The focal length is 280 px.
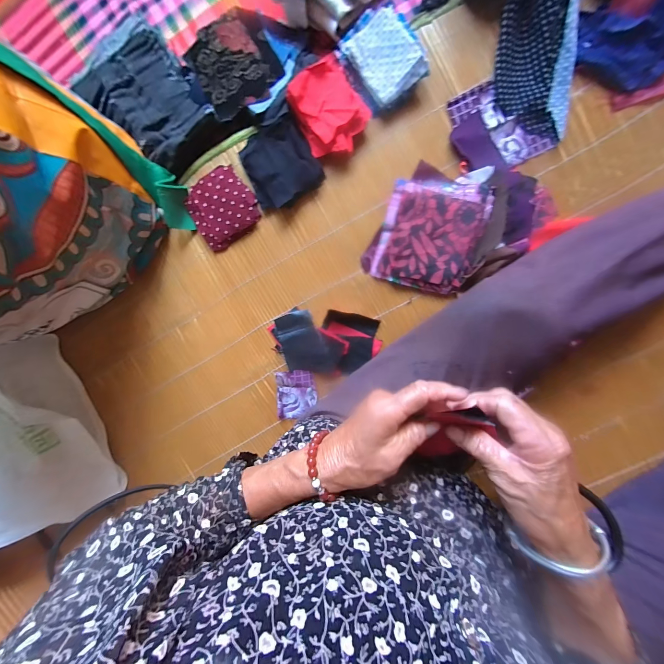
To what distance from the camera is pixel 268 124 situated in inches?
13.36

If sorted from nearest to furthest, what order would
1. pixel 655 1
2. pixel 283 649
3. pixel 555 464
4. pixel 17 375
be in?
pixel 283 649 → pixel 555 464 → pixel 655 1 → pixel 17 375

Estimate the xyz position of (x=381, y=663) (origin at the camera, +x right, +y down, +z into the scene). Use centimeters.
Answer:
(2.5, 17.0, 14.5)

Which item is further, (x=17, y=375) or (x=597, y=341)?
(x=17, y=375)

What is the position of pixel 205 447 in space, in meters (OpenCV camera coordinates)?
(-0.196, 0.179, 0.437)

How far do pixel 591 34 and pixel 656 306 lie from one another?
1.051ft

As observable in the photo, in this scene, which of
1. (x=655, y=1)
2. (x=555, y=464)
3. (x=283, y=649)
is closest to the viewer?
(x=283, y=649)

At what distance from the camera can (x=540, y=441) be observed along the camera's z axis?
0.666ft

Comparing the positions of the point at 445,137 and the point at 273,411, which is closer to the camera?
the point at 445,137

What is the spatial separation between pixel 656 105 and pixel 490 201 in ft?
0.74

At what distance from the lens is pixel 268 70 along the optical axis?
335 millimetres

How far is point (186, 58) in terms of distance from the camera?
36.8 centimetres

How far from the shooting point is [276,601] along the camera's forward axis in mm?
161

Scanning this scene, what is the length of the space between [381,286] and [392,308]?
0.107 feet

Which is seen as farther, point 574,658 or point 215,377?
point 215,377

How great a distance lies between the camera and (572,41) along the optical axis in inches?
12.31

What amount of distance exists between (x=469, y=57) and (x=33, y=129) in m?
0.45

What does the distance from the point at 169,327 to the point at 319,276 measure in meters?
0.23

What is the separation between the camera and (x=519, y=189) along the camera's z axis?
341 millimetres

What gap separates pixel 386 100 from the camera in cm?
32.9

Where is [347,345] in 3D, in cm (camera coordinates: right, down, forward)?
(2.1, 1.8, 38.7)

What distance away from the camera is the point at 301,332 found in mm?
393

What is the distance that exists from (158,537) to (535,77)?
573mm
